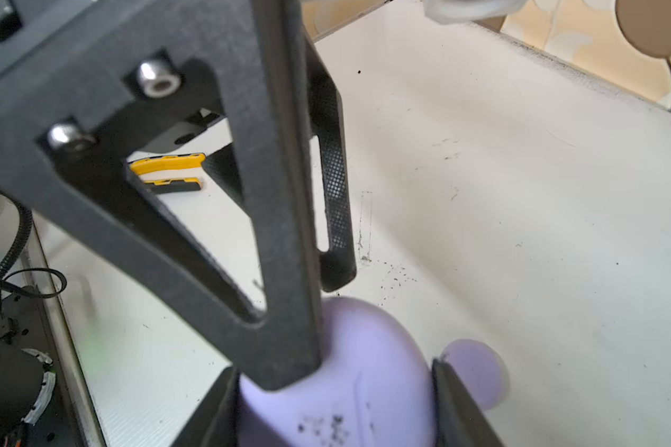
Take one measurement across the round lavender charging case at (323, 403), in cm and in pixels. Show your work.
Physical span ≈ 4.7 cm
Opposite edges: (238, 403), (434, 403)
Apparent span = 434 − 238 = 196 px
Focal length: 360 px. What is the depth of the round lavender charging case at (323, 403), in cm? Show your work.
Depth = focal length × physical span / apparent span = 360 × 4.7 / 196 = 8.6 cm
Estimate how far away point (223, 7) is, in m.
0.062
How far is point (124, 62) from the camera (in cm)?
6.5
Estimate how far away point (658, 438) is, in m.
0.272
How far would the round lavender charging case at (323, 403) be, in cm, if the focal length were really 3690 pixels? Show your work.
Depth = focal length × physical span / apparent span = 3690 × 4.7 / 196 = 88.5 cm
